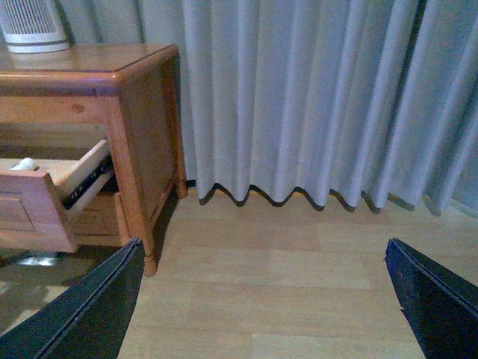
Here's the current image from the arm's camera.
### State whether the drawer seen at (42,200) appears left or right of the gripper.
Left

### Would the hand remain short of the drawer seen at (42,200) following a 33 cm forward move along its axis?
Nope

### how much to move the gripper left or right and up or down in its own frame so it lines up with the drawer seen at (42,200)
26.7 cm left, 14.3 cm down

